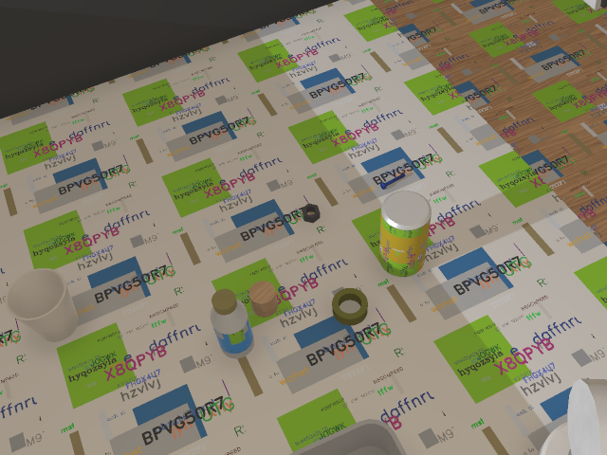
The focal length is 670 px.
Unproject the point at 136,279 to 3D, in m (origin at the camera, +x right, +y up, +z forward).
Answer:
(-0.248, -0.077, 0.986)

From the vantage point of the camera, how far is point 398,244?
0.891 m

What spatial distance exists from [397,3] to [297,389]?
7.294ft

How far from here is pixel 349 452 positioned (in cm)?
80.7

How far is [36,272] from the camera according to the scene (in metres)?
0.905

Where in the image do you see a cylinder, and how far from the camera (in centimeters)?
(263,299), 90.7 centimeters

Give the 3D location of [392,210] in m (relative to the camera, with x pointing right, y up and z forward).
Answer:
(0.117, 0.022, 0.877)

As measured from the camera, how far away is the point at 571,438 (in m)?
0.683

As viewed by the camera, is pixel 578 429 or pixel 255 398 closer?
pixel 578 429

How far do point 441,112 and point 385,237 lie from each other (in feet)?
1.163

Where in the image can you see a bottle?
(231, 324)

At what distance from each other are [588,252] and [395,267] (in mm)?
285

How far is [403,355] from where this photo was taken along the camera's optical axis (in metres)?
0.884

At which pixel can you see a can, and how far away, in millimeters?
(404,233), 869 millimeters

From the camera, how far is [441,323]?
35.80 inches

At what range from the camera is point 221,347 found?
889 millimetres

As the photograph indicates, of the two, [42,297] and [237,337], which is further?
[42,297]

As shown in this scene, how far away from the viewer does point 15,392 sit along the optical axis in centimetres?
88.9

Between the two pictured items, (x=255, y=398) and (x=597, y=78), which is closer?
(x=255, y=398)

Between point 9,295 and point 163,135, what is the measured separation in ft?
1.322
